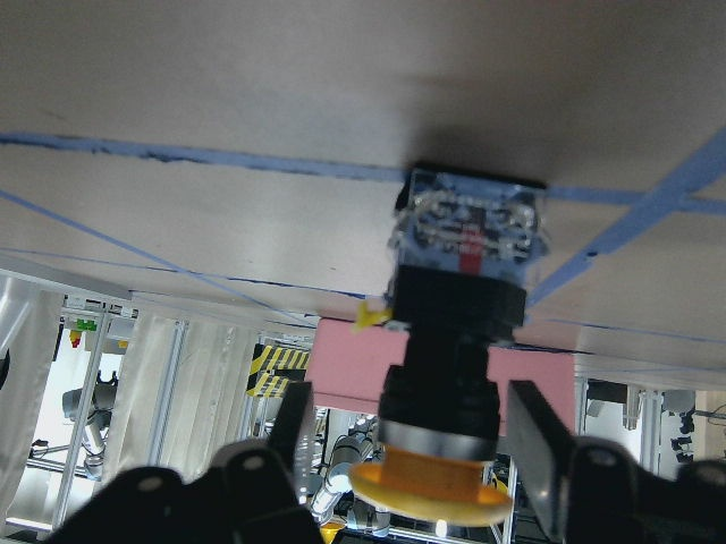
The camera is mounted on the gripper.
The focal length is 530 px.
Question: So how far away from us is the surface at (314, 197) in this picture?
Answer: ~164 mm

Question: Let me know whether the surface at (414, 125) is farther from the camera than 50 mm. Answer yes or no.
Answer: Yes

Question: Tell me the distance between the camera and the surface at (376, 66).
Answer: ~88 mm

